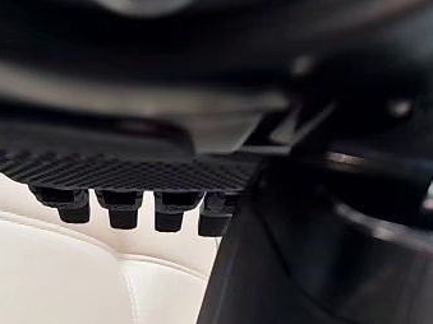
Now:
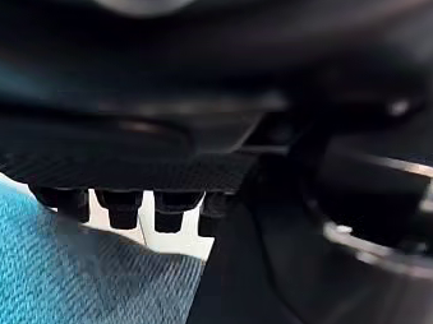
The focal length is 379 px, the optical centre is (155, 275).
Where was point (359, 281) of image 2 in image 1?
on the gripper
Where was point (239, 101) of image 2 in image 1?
on the gripper
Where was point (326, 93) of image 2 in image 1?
on the gripper
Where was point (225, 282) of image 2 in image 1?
on the gripper
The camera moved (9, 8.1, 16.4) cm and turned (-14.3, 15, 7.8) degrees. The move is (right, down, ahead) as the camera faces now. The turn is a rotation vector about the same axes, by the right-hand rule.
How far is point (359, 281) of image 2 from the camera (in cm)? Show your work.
Same point in image 1: it moves with the camera, so can't triangulate
Estimated depth ≈ 4.7 cm
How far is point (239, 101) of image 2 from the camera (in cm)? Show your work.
Same point in image 1: it moves with the camera, so can't triangulate
Estimated depth ≈ 4.8 cm
